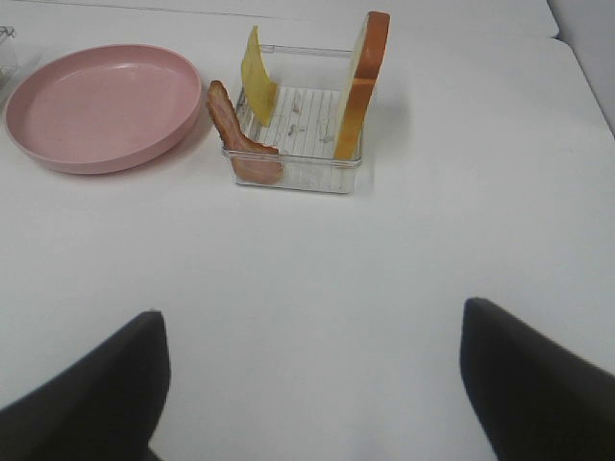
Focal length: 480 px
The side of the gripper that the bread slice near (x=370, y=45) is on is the right.
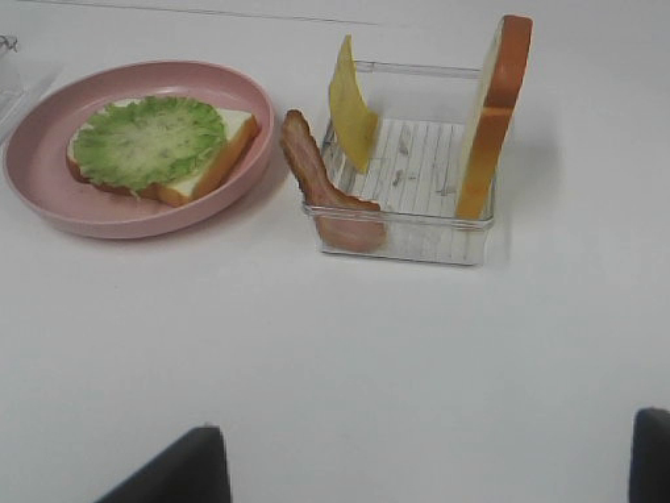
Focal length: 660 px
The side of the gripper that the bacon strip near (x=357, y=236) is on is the left.
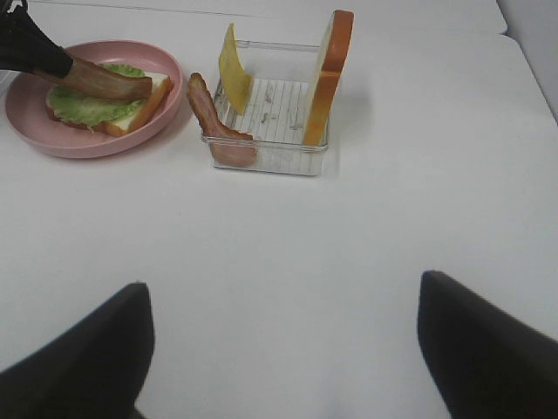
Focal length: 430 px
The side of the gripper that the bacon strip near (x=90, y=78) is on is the left.
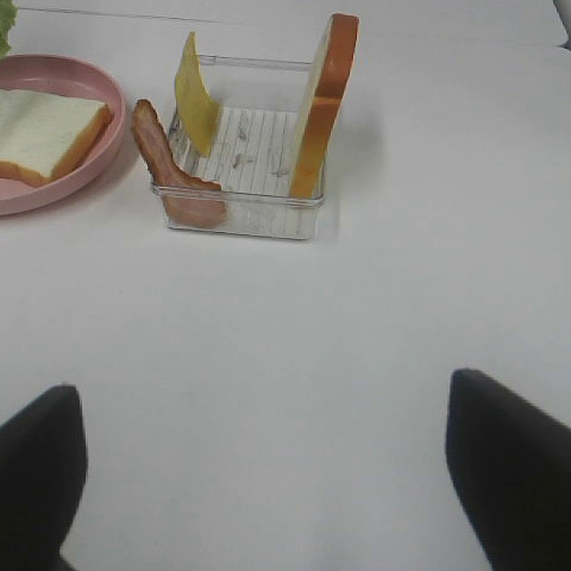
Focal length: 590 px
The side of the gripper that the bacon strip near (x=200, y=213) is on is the left.
